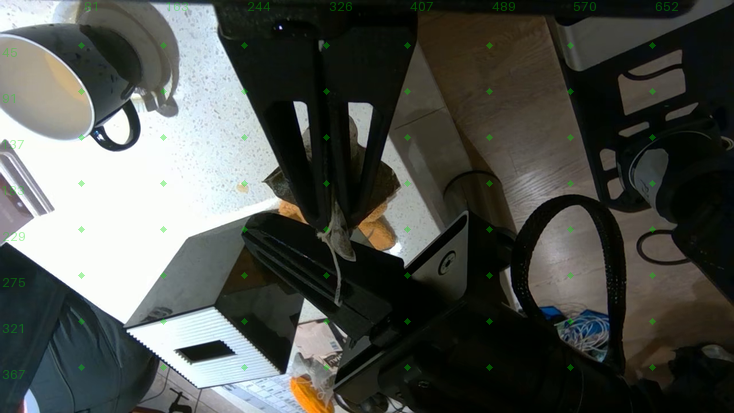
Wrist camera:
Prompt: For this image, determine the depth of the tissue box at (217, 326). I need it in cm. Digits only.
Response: 38.3

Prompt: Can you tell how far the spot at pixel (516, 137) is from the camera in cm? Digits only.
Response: 129.0

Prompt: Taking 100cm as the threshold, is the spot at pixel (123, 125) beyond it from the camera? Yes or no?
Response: No.

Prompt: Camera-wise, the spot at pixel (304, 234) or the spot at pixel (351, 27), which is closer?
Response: spot at pixel (351, 27)

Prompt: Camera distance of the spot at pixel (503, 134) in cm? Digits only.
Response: 128.3

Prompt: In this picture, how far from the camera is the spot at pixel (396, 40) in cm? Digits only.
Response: 7.0

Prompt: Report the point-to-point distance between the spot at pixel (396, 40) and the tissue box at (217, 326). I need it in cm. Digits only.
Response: 38.7

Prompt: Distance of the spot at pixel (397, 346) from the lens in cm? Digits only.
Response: 16.8

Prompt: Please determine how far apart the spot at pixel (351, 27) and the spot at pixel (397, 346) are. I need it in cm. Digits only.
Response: 14.0

